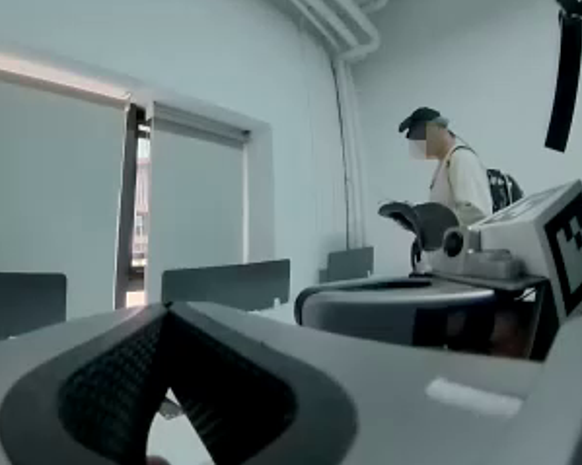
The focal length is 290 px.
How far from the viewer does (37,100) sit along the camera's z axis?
715 millimetres

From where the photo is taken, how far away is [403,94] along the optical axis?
2.583 meters

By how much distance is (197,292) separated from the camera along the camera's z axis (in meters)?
1.162

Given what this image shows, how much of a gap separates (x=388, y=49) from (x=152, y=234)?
8.857 feet

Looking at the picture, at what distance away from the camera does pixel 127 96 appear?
3.403 feet

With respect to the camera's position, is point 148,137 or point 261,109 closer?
point 148,137

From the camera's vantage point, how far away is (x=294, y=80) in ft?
6.505

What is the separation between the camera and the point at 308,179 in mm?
2036

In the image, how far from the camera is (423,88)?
2.500 m

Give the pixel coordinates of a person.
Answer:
[450, 181]

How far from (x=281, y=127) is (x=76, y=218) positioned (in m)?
1.320

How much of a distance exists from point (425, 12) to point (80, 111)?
9.935ft

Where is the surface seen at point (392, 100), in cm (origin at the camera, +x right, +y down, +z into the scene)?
(98.1, -113.8, 263.8)

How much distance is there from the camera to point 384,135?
2698 millimetres

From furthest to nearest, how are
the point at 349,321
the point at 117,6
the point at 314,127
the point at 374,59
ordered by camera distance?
the point at 374,59 > the point at 314,127 > the point at 117,6 > the point at 349,321

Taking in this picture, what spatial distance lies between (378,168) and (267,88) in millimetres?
1424

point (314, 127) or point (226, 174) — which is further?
point (314, 127)

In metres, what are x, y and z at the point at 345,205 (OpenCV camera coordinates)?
(0.453, -0.217, 2.579)
